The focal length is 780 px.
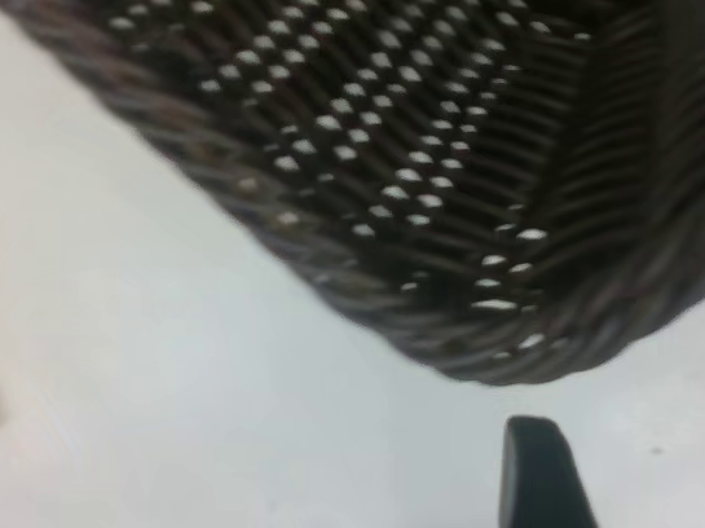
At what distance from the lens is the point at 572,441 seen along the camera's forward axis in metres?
0.270

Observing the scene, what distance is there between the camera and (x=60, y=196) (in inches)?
13.06

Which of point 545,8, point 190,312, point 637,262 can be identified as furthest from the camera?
point 190,312

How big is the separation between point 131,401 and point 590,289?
0.295 meters

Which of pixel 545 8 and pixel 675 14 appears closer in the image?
pixel 675 14

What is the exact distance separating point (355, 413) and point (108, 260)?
4.89 inches

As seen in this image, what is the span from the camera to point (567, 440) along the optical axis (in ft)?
0.888

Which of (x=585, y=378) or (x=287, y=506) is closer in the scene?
(x=585, y=378)

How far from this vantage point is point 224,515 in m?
0.394

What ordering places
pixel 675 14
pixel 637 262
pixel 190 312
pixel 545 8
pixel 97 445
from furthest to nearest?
pixel 97 445
pixel 190 312
pixel 545 8
pixel 675 14
pixel 637 262

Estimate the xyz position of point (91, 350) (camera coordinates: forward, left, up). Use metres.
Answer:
(0.377, 0.124, -0.041)

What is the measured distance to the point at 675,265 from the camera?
12.6 cm

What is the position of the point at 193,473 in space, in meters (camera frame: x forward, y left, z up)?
(0.388, 0.078, -0.103)

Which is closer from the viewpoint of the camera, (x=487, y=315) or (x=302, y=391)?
(x=487, y=315)

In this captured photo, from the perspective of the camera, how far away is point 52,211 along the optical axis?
33.9 cm

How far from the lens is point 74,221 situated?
1.102 feet

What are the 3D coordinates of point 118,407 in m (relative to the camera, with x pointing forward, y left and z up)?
(0.390, 0.115, -0.071)

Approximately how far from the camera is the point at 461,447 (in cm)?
29.6

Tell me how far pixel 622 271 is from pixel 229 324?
21.4cm

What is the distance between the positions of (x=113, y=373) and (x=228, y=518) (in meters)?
0.093

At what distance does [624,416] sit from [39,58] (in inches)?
9.59

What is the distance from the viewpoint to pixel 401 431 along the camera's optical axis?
0.307 m
